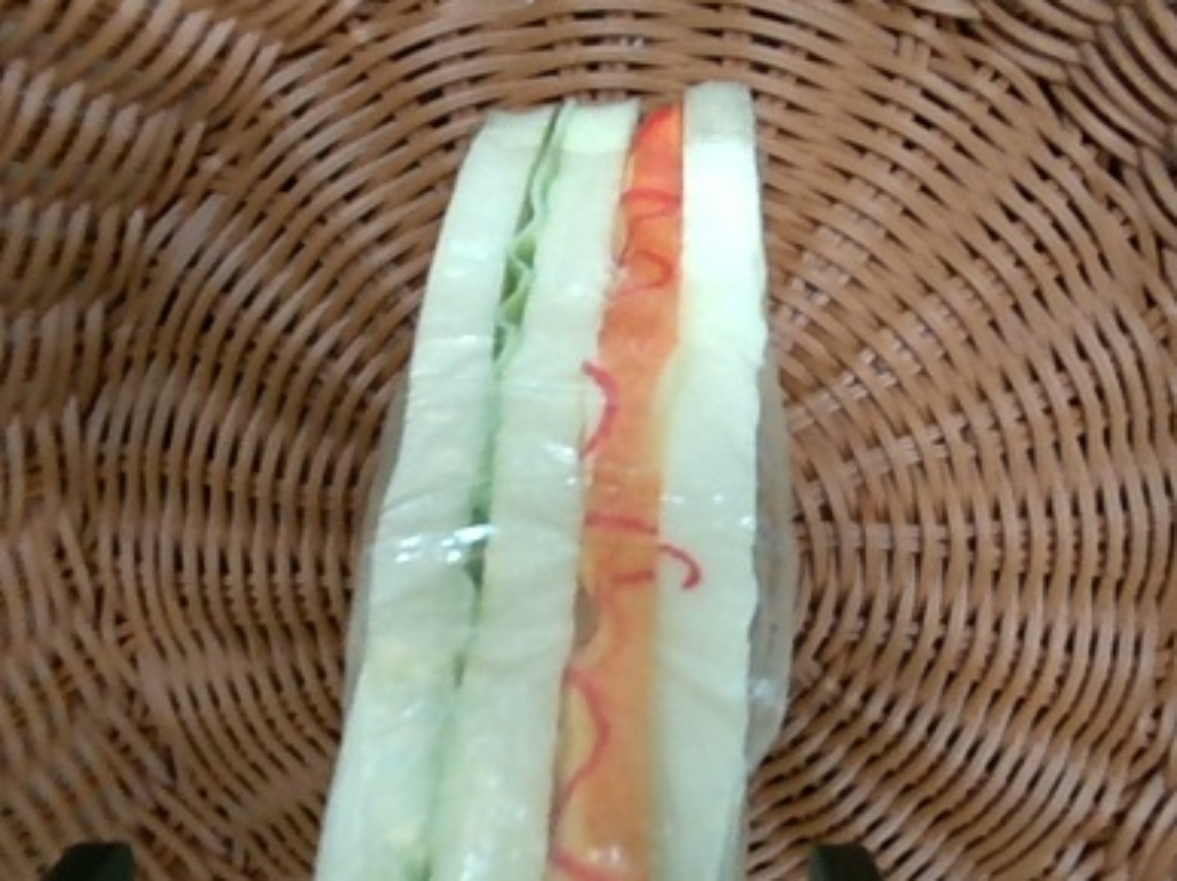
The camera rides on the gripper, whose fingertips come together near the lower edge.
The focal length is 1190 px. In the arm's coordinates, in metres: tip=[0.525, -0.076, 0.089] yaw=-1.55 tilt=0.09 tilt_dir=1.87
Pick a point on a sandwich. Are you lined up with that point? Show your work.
Sandwich: at (562, 568)
Where the gripper would land: (481, 867)
Gap right in the image: about 0.013 m
Gap up in the image: about 0.045 m
Image right, in the arm's axes = (cos(yaw), sin(yaw)) = (cos(-1.55), sin(-1.55)) = (0.021, -1.000)
Image up, in the arm's axes = (-sin(yaw), cos(yaw)) = (1.000, 0.021)
Move = gap right * image right + gap up * image up = 0.013 * (0.021, -1.000) + 0.045 * (1.000, 0.021) = (0.045, -0.012) m
New position = tip + move = (0.525, -0.076) + (0.045, -0.012) = (0.570, -0.088) m
Distance to move = sqrt(0.045^2 + (-0.012)^2) = 0.047 m
Lined up (within 0.02 m)? 0.047 >= 0.02, so no
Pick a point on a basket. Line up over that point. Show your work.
Basket: at (1111, 504)
Where the gripper would land: (481, 867)
Gap right in the image: about 0.108 m
Gap up in the image: about 0.037 m
Image right, in the arm's axes = (cos(yaw), sin(yaw)) = (cos(-1.55), sin(-1.55)) = (0.021, -1.000)
Image up, in the arm's axes = (-sin(yaw), cos(yaw)) = (1.000, 0.021)
Move = gap right * image right + gap up * image up = 0.108 * (0.021, -1.000) + 0.037 * (1.000, 0.021) = (0.039, -0.107) m
New position = tip + move = (0.525, -0.076) + (0.039, -0.107) = (0.564, -0.183) m
Distance to move = sqrt(0.039^2 + (-0.107)^2) = 0.114 m
Lined up already (within 0.02 m)? 0.114 >= 0.02, so no
